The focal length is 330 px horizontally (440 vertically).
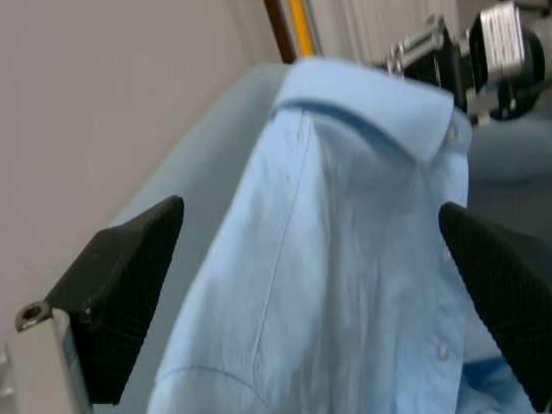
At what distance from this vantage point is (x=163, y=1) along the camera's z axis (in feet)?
2.478

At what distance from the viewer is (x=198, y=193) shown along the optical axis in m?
0.688

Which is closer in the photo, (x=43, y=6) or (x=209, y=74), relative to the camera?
(x=43, y=6)

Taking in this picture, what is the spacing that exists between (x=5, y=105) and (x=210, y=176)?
0.349 metres

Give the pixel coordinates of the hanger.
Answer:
[297, 8]

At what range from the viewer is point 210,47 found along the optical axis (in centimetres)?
87.8

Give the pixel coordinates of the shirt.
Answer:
(347,262)

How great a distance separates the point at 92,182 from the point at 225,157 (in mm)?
271

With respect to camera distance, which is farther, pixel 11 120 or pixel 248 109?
pixel 248 109

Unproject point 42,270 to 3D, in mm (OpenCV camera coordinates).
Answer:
(-381, 78, 533)

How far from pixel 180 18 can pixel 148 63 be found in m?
0.142

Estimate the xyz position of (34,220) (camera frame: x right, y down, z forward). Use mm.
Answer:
(-389, 16, 527)

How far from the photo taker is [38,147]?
0.537 m

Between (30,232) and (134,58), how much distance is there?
1.069 ft

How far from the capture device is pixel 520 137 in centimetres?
63.6

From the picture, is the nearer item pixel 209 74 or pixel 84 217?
pixel 84 217

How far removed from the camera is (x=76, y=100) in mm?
588

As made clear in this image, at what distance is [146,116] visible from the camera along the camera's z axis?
70.9 centimetres

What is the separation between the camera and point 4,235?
0.493 metres
